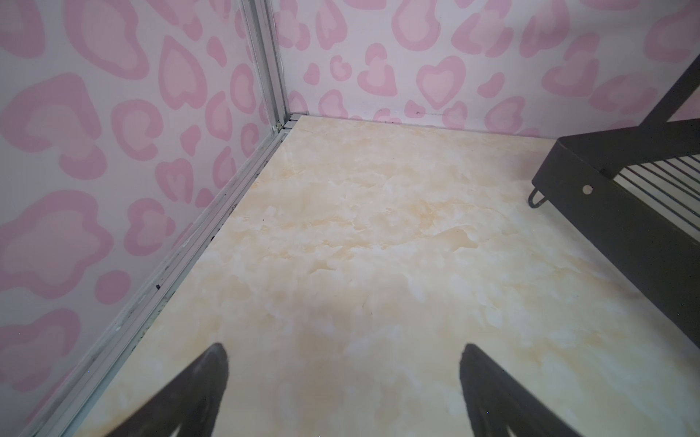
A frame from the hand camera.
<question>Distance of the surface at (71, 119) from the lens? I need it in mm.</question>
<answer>approx. 212 mm</answer>
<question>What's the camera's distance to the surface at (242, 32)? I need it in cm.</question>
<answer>approx. 38.4 cm</answer>
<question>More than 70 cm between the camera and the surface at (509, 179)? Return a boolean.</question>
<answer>false</answer>
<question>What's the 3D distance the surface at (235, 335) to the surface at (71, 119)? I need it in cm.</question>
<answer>approx. 22.6 cm</answer>
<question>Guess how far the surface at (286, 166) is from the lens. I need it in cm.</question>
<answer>approx. 36.0 cm</answer>
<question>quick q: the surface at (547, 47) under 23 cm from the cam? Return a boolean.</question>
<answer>false</answer>
